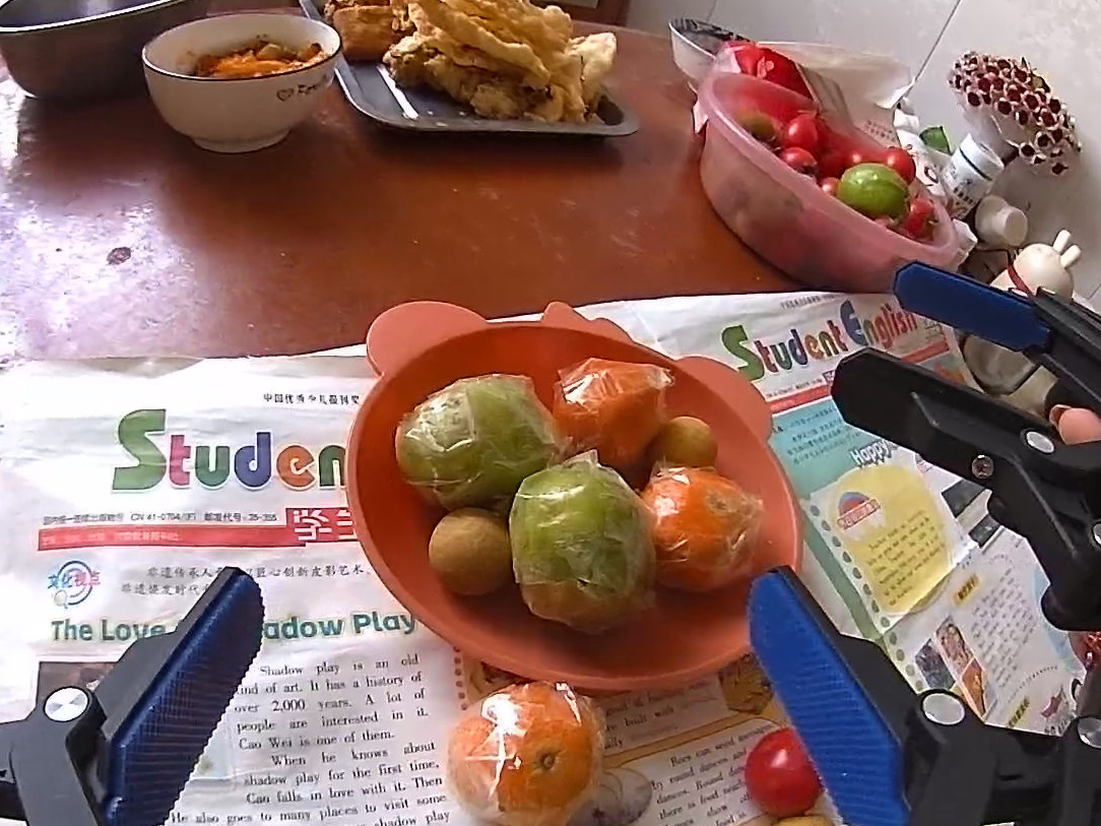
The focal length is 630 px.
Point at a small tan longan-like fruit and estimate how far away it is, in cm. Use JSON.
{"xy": [471, 560], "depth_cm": 17.4}
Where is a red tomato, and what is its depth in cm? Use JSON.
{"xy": [782, 780], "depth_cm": 15.2}
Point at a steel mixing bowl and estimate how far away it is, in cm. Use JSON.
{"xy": [71, 33], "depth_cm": 25.3}
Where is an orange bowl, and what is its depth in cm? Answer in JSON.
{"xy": [421, 344], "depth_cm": 21.3}
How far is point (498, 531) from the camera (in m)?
0.18
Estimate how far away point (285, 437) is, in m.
0.20
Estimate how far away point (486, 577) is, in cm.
17.6
